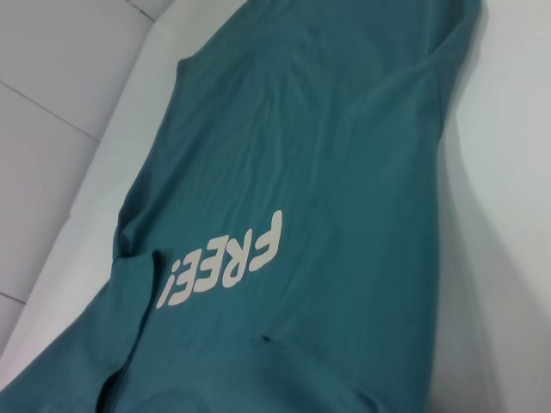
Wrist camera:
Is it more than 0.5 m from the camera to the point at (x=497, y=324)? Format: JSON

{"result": false}

